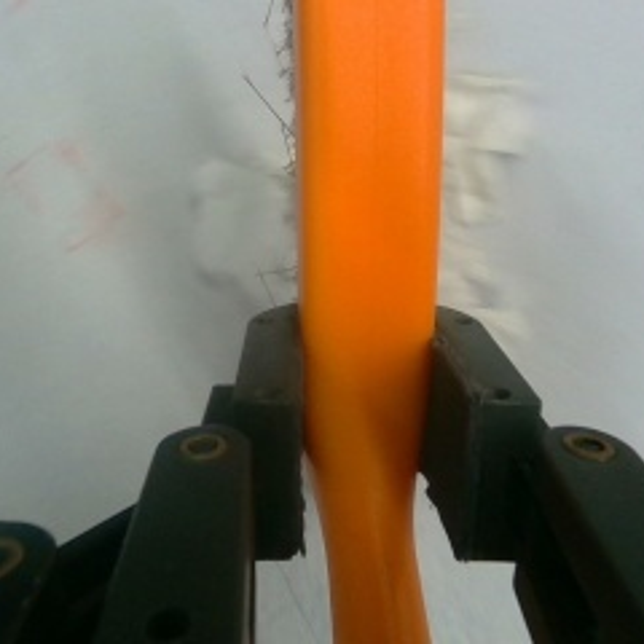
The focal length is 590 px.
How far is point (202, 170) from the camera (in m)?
0.227
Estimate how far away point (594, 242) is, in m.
0.223
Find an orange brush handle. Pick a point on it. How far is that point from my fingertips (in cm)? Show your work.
Where the fingertips would meet: pixel (353, 355), depth ≈ 11.2 cm
Orange brush handle: pixel (368, 44), depth ≈ 8.1 cm
Forward = object depth - fingertip depth = 8.1 - 11.2 = -3.1 cm
Right of the fingertips ≈ 0.0 cm
Down from the fingertips ≈ -4.5 cm
Straight-line distance = √(forward² + right² + down²) = √((-3.1)² + 0.0² + (-4.5)²) = 5.5 cm
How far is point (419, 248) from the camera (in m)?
0.088
